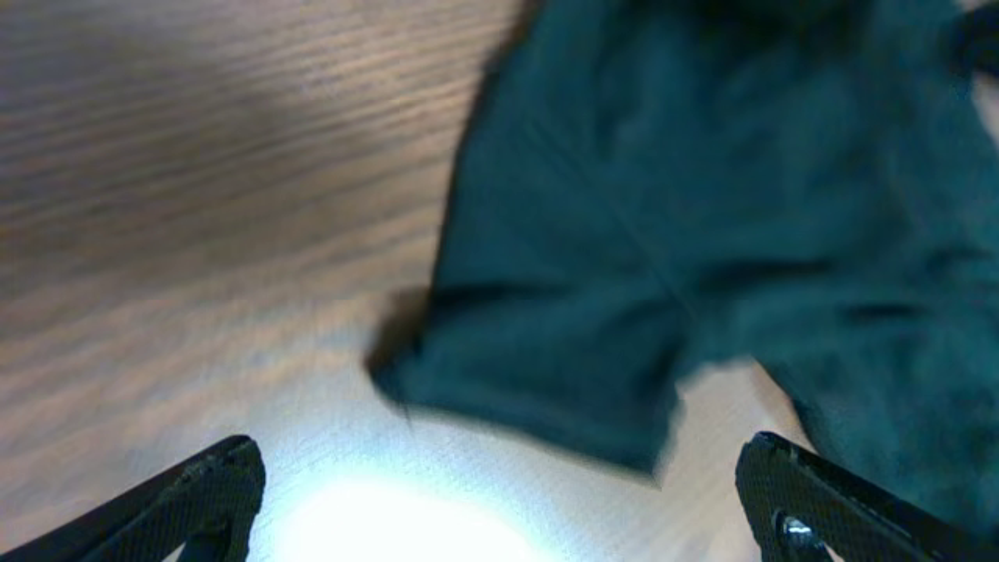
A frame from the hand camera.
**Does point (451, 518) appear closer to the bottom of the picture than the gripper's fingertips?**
Yes.

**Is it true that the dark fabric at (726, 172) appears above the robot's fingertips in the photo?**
Yes.

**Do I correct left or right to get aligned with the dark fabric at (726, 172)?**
Right.

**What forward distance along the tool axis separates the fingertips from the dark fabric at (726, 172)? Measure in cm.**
23.4 centimeters.

